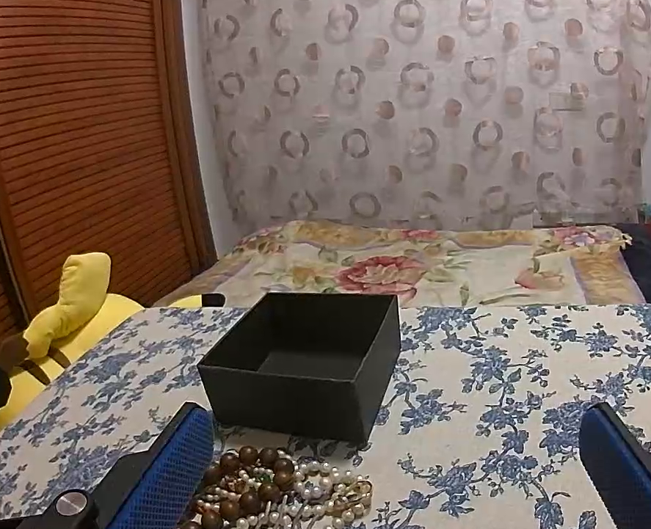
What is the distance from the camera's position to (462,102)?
1.991m

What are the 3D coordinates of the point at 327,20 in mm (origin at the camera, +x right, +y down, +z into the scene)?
(-28, -1214, 2023)

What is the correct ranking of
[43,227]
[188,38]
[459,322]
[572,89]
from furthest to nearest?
[188,38] → [572,89] → [43,227] → [459,322]

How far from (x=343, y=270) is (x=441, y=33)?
132.8cm

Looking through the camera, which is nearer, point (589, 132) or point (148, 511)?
point (148, 511)

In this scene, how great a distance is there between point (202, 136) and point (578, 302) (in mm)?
2053

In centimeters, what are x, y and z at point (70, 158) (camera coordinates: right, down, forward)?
(-65.6, -26.7, 99.4)

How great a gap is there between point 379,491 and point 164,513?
206 millimetres

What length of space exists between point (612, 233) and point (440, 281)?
0.652 meters

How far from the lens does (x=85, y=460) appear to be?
31.8 cm

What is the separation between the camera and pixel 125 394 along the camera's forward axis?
406 millimetres

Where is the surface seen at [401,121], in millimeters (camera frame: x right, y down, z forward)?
(353, -701, 2111)

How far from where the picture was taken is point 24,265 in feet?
2.812

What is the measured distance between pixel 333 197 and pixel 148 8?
138.1 centimetres

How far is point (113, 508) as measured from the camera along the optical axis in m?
0.072

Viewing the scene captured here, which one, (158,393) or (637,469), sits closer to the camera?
(637,469)

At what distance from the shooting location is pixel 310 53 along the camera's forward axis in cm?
210.6

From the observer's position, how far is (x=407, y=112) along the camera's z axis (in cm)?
208.4

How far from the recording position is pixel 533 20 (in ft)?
5.691

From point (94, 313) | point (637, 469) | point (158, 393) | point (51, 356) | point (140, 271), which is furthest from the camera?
point (140, 271)

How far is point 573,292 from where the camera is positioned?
999 mm

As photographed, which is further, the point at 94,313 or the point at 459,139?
the point at 459,139

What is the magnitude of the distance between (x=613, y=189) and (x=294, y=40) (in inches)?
69.27
